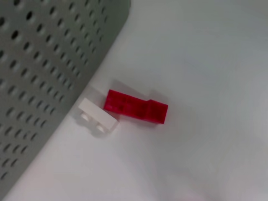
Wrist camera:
How long is the red block at pixel 136,107, as best you can tell?
A. 3 inches
B. 2 inches
B. 2 inches
What's the range from the camera to the red block at pixel 136,107?
A. 53 inches
B. 15 inches
C. 8 inches
D. 28 inches
C. 8 inches
What's the camera depth reading for the small white block at pixel 98,117?
A. 4 inches
B. 8 inches
C. 2 inches
D. 1 inch
B. 8 inches
